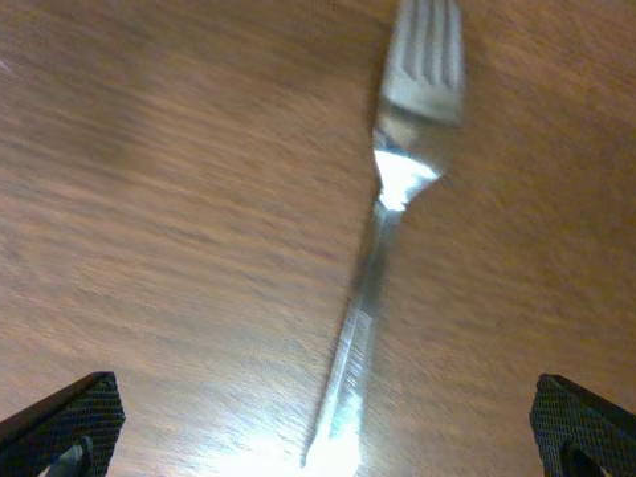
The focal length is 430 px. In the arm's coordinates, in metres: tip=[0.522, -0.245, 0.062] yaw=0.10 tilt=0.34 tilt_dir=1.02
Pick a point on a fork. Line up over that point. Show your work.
Fork: at (422, 94)
Going straight down, the gripper lands at: (284, 304)
Error right in the image ≈ 0.047 m
Error up in the image ≈ 0.075 m
Image right, in the arm's axes = (cos(yaw), sin(yaw)) = (cos(0.10), sin(0.10)) = (0.995, 0.100)
Image up, in the arm's axes = (-sin(yaw), cos(yaw)) = (-0.100, 0.995)
Move = error right * image right + error up * image up = 0.047 * (0.995, 0.100) + 0.075 * (-0.100, 0.995) = (0.039, 0.079) m
Goal = tip + move = (0.522, -0.245) + (0.039, 0.079) = (0.561, -0.166) m
Distance to move = sqrt(0.039^2 + 0.079^2) = 0.088 m
Lined up already (within 0.02 m)? 0.088 >= 0.02, so no
